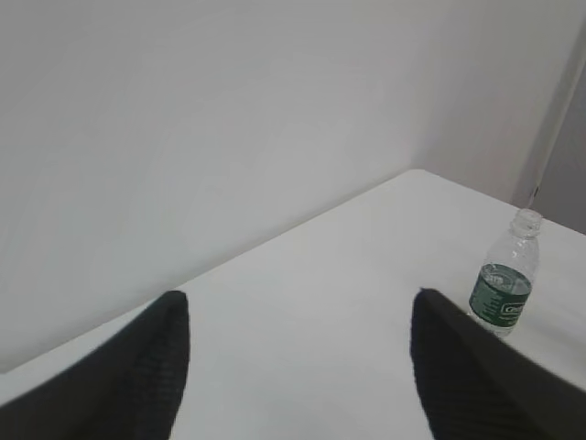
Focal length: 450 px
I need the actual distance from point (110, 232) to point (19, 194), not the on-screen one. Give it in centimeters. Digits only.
11.8
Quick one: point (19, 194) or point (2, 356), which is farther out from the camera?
point (2, 356)
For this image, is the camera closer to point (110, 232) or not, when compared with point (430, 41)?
Yes
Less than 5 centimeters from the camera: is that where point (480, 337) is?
No
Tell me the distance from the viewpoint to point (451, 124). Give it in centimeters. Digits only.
104.8
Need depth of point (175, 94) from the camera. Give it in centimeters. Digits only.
51.6
